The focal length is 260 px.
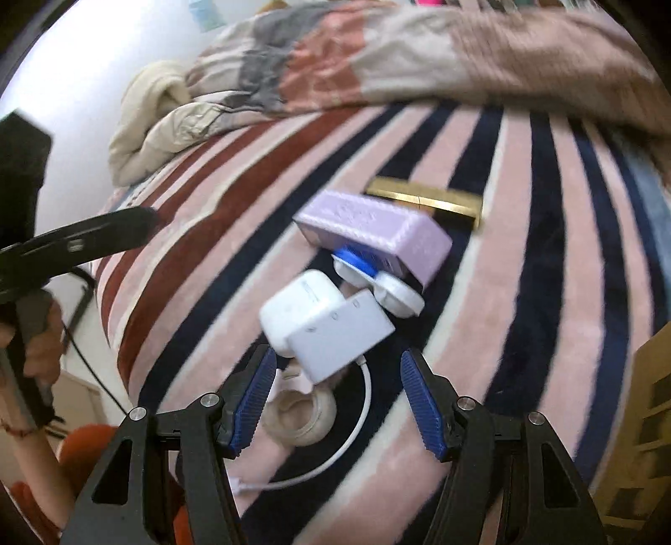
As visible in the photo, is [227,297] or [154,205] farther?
[154,205]

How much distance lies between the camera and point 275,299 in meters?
0.15

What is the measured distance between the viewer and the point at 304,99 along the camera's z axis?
362 mm

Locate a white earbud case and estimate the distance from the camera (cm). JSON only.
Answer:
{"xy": [294, 306], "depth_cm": 14.5}

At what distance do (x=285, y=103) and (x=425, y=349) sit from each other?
464mm

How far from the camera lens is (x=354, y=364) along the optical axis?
131 millimetres

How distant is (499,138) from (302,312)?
0.894 feet

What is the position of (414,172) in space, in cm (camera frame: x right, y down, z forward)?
(6.9, -9.8, 20.2)

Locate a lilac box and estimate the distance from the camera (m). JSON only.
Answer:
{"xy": [378, 228], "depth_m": 0.141}

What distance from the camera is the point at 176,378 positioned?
15.5cm

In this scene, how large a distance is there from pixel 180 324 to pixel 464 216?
226 mm

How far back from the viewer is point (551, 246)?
0.13m

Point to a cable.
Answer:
(368, 393)

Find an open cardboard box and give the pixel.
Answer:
(642, 428)

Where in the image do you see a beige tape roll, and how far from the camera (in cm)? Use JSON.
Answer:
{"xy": [300, 413], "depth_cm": 12.4}

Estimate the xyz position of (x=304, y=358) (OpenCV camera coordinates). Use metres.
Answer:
(-0.014, 0.034, 0.117)

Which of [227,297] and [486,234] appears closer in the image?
[486,234]

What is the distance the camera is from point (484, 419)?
6.4 centimetres

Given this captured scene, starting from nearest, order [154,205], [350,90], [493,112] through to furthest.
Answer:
[493,112]
[350,90]
[154,205]

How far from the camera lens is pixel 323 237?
0.551ft

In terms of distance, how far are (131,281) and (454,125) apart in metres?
0.43

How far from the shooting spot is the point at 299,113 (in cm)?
37.9

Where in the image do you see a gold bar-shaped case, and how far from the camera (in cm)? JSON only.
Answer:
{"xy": [428, 200], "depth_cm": 16.0}
